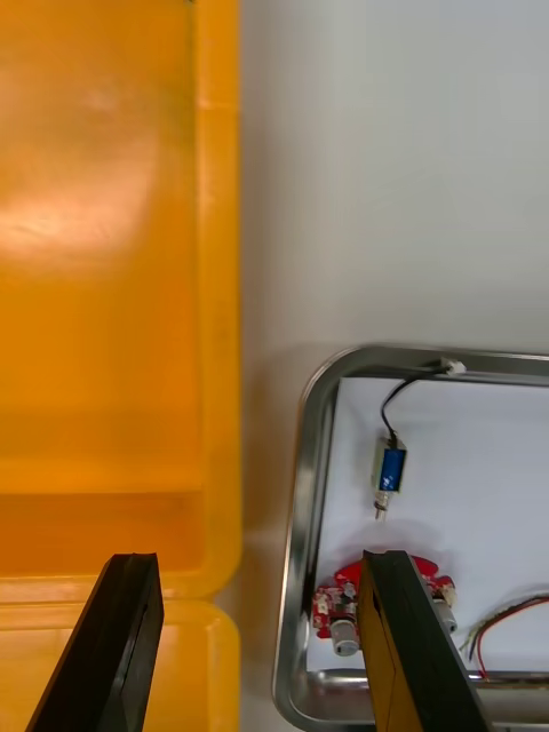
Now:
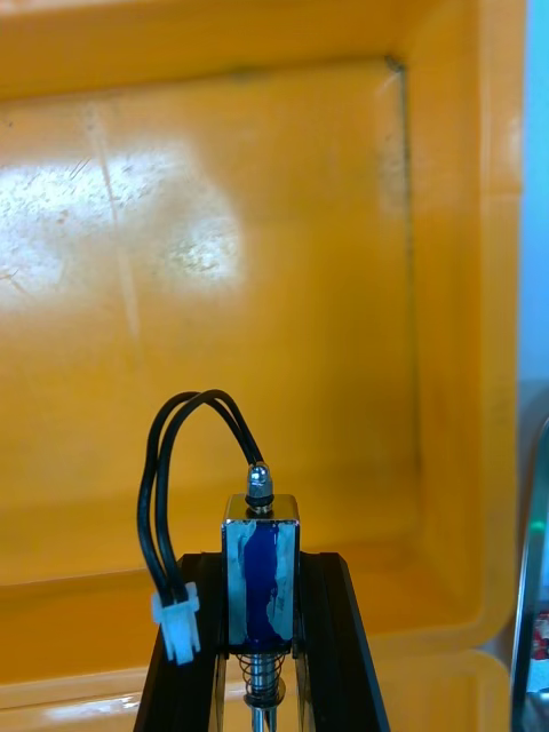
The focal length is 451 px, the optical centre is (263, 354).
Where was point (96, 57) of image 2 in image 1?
out of view
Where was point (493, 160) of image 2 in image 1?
[209, 73]
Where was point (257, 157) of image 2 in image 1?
[43, 71]
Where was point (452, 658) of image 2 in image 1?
[177, 607]
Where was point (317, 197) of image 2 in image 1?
[104, 122]
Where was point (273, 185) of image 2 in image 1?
[59, 103]
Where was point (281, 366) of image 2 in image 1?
[62, 294]
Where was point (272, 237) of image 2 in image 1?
[56, 157]
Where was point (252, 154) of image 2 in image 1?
[37, 68]
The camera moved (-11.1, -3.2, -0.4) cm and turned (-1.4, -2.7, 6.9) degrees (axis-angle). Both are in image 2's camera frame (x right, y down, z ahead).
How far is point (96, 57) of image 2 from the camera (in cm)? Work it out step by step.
In image 1: out of view, so can't triangulate
Depth ≈ 18.5 cm
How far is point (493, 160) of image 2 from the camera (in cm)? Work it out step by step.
In image 1: (209, 73)
Lens distortion: small
With the camera's turn undone = (209, 73) rotated by (1.4, 2.7, -6.9) degrees = (195, 67)
Shift in x = 195 − 493 = -298 px
Pixels from centre = 195 − 263 = -68 px
Depth = (focal length × move right − pixels from centre × move ahead) / shift = (451 × (-11.1) − (-68) × (-0.4)) / (-298) = (-5006.1 − 27.2) / (-298) = -5033.3 / (-298) = 16.9 cm
